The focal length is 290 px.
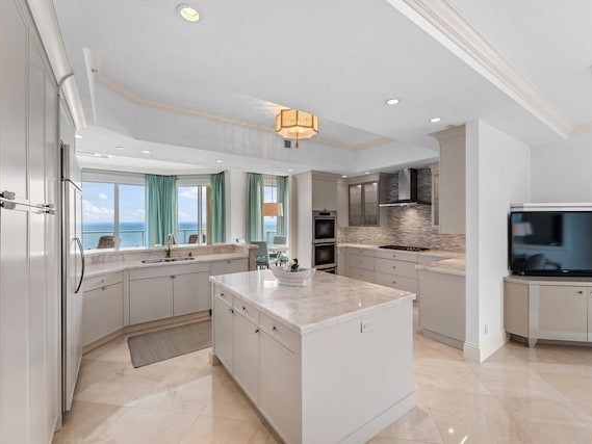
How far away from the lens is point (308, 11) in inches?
55.2

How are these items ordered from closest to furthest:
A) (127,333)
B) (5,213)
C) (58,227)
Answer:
1. (5,213)
2. (58,227)
3. (127,333)

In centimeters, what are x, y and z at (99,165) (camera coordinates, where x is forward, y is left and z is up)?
(759, 492, 141)

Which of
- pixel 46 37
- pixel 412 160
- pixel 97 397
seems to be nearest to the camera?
pixel 46 37

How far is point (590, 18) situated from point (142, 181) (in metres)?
8.80

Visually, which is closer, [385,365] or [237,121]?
[385,365]

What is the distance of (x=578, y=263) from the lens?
126 inches

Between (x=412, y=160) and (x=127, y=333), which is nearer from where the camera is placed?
(x=127, y=333)

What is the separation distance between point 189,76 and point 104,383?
2628 mm

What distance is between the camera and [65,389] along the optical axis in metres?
2.12

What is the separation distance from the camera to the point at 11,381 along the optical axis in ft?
3.75

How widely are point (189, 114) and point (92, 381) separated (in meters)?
3.06

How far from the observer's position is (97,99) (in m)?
3.03

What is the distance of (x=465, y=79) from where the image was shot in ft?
6.64

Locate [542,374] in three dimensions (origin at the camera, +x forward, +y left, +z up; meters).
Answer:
(2.63, -2.28, -1.41)

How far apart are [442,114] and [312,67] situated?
150cm

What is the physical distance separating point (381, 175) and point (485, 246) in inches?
122

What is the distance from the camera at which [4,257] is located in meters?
1.07

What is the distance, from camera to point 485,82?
206 centimetres

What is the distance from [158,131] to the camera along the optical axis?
144 inches

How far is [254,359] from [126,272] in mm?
2386

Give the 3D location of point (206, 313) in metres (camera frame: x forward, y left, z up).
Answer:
(4.31, 1.28, -1.32)

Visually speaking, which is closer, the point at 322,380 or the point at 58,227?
the point at 322,380
